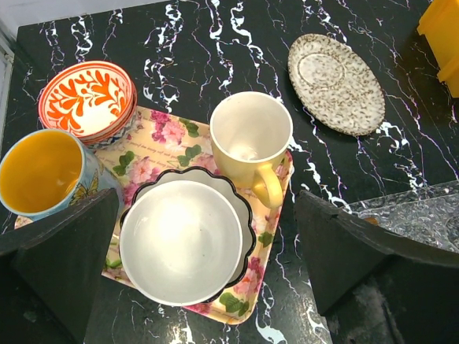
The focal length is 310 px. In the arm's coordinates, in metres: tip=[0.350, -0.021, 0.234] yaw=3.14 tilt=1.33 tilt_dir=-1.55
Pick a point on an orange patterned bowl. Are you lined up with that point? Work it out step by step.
Orange patterned bowl: at (86, 101)
Going straight down, the gripper lands at: (218, 257)
Error right in the image ≈ -0.176 m
Error up in the image ≈ 0.202 m
Image right, in the arm's axes = (cos(yaw), sin(yaw)) = (cos(3.14), sin(3.14)) = (-1.000, 0.002)
Image up, in the arm's axes = (-sin(yaw), cos(yaw)) = (-0.002, -1.000)
Move = error right * image right + error up * image up = -0.176 * (-1.000, 0.002) + 0.202 * (-0.002, -1.000) = (0.176, -0.202) m
New position = tip + move = (0.350, -0.021) + (0.176, -0.202) = (0.526, -0.223) m
Distance to move = sqrt(0.176^2 + (-0.202)^2) = 0.268 m
Lined up (within 0.02 m)? 0.268 >= 0.02, so no
